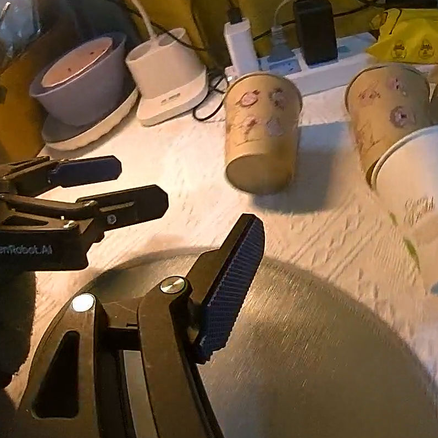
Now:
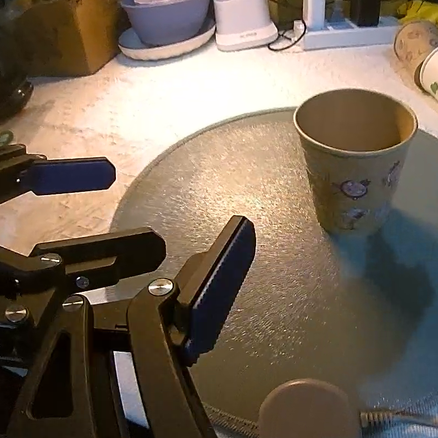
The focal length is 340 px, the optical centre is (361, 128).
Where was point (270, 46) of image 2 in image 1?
[195, 113]
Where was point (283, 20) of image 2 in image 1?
[218, 63]
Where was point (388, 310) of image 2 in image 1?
out of view
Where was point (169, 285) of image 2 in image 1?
on the gripper
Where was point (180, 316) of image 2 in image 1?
on the gripper
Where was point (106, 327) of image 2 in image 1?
on the gripper
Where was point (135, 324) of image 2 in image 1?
on the gripper
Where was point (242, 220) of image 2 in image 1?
on the gripper
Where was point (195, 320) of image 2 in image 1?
on the gripper
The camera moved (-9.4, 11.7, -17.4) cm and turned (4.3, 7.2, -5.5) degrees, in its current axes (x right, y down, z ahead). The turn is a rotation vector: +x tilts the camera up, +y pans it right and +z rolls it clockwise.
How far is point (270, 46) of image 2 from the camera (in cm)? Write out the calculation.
Same point in image 1: (195, 113)
Lens distortion: too large to triangulate
Depth by eye ≈ 51.7 cm
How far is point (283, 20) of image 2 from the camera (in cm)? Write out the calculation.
Same point in image 1: (218, 63)
Lens distortion: too large to triangulate
Depth by eye ≈ 56.6 cm
